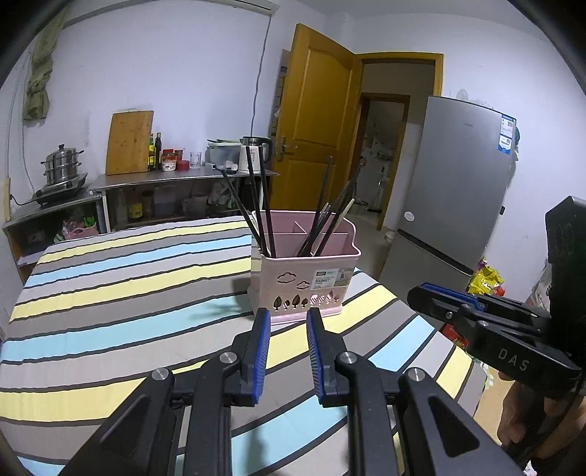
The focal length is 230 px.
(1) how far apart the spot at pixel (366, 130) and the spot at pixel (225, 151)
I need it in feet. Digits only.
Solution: 9.0
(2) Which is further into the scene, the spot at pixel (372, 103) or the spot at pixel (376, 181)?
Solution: spot at pixel (376, 181)
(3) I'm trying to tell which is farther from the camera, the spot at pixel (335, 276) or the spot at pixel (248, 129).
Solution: spot at pixel (248, 129)
